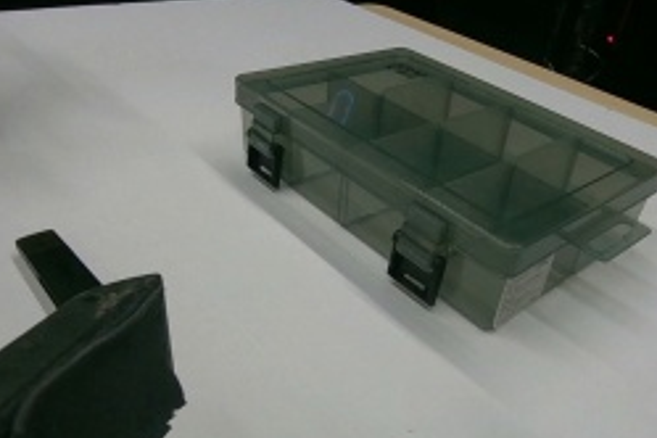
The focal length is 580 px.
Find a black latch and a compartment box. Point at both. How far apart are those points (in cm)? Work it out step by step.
Black latch: pixel (418, 259), depth ≈ 23.8 cm
Compartment box: pixel (492, 193), depth ≈ 27.6 cm
Gap in the image plane ≈ 4.8 cm
Depth gap = 27.6 - 23.8 = 3.8 cm
Straight-line distance = √(gap in the image plane² + depth gap²) = √(4.8² + 3.8²) = 6.1 cm
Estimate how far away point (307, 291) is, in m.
0.249
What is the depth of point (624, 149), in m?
0.304
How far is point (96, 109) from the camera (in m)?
0.363
